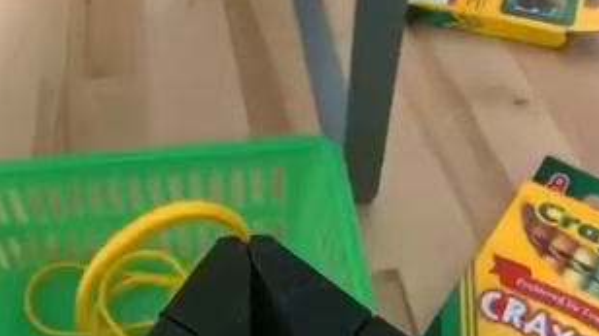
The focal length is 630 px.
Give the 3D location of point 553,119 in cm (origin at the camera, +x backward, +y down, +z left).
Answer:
(-29.6, -2.2, -10.8)

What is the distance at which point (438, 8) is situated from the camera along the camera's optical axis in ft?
1.08

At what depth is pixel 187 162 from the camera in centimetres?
20.3

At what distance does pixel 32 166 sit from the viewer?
0.646 ft

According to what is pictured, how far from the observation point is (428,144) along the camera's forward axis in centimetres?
28.5

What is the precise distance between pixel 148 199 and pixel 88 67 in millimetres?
133

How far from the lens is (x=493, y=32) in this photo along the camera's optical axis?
32.9 centimetres

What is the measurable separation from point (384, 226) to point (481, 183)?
0.05 meters

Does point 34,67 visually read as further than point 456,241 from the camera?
Yes

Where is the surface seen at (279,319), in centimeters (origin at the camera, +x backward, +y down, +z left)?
(-7.8, 1.9, 0.3)

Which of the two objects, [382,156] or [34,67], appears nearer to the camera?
[382,156]

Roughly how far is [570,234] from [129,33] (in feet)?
0.74

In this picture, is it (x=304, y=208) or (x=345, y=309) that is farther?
(x=304, y=208)

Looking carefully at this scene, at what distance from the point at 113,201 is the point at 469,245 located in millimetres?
135

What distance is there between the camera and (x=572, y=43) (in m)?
0.33

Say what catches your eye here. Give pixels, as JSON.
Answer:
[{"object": "yellow rubber band", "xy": [117, 290]}]

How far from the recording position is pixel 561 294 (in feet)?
0.76

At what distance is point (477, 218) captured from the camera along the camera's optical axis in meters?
0.26
